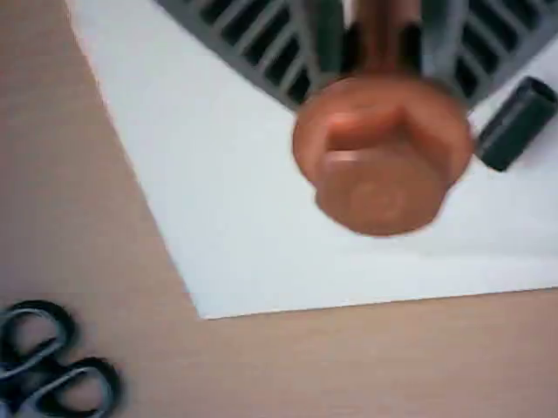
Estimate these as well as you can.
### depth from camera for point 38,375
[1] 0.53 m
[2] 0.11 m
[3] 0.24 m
3

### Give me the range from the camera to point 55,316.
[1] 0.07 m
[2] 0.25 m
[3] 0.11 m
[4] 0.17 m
2

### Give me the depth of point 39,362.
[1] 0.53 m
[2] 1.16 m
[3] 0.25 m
3

